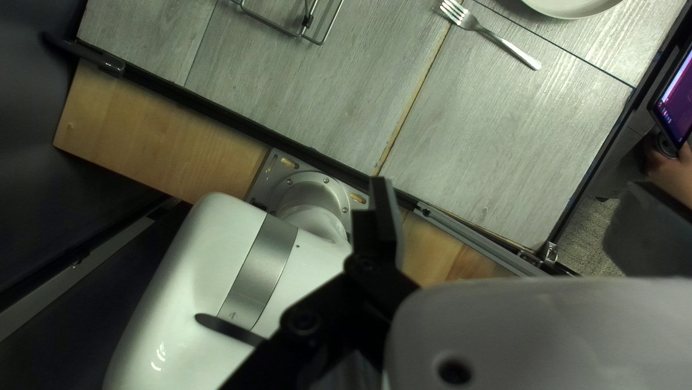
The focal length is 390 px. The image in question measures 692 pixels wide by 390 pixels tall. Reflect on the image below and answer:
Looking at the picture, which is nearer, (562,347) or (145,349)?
(562,347)

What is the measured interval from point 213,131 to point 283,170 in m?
0.12

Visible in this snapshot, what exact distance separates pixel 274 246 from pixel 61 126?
46.0 centimetres

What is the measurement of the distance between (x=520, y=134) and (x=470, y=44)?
15.9cm

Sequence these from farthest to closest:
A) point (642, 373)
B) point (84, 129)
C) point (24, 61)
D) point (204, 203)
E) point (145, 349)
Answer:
point (84, 129) → point (24, 61) → point (204, 203) → point (145, 349) → point (642, 373)

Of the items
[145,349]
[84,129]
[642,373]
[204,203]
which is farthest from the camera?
[84,129]

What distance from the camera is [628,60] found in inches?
23.18

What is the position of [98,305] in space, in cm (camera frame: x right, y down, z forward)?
(-38.2, 17.1, 60.3)

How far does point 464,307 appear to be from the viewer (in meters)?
0.07

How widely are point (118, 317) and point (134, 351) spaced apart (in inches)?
15.00

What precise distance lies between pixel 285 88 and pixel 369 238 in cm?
49.2

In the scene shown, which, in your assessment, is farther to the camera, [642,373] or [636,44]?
[636,44]

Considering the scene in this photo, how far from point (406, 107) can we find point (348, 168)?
5.05 inches

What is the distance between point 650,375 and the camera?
63 millimetres

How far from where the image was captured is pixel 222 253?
0.31 metres

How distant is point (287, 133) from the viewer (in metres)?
0.59

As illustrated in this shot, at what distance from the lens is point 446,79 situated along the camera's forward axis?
1.906 ft

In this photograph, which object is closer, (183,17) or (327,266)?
(327,266)

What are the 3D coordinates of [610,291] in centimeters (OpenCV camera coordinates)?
(5.4, 1.9, 7.8)

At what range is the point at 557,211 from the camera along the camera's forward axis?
0.64m

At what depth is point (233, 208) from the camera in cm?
31.9

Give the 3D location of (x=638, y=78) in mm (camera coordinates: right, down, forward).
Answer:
(453, -179, 596)

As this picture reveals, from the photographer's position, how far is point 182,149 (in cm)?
58.6
